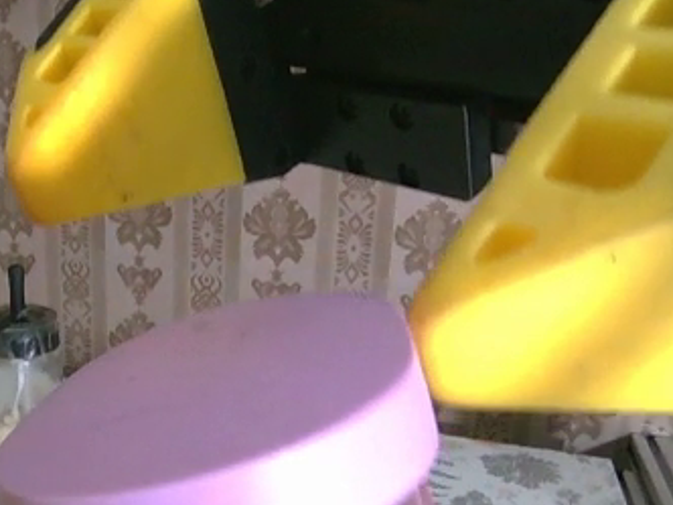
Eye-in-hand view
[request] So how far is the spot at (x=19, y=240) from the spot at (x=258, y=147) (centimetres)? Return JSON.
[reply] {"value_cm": 66.7}
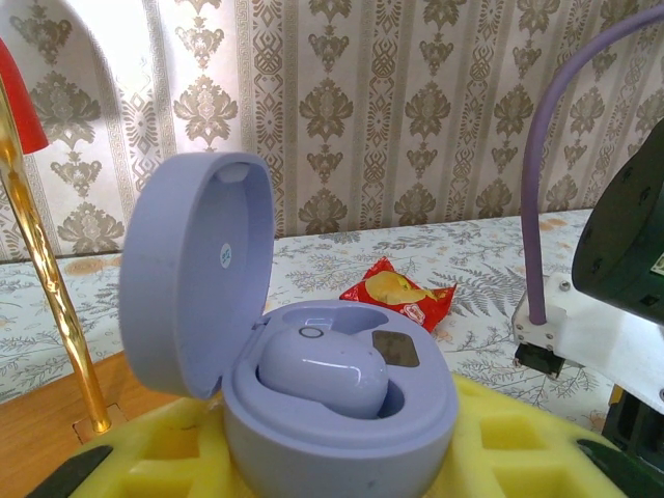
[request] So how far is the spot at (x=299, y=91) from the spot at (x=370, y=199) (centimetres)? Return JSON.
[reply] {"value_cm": 17.6}
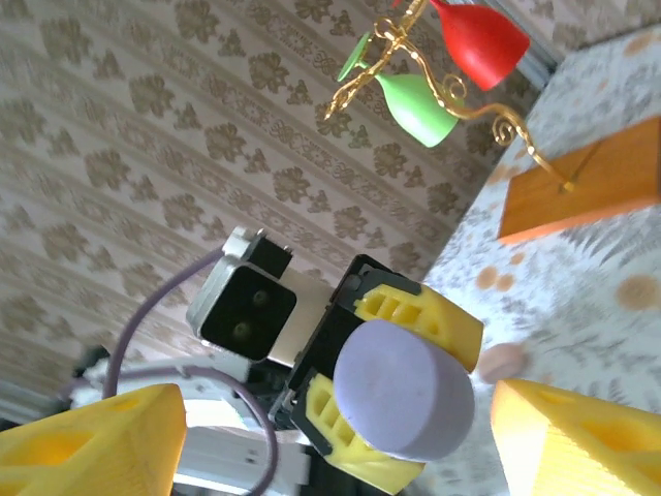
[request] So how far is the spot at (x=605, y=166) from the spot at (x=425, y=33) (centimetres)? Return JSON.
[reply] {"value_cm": 41.9}
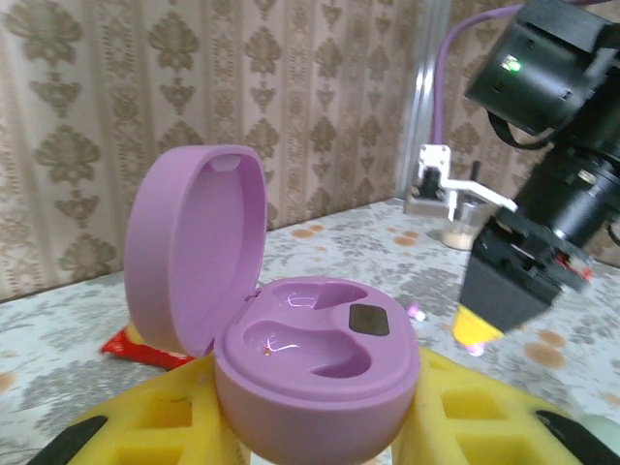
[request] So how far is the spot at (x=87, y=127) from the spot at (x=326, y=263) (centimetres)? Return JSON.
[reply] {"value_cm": 36.4}
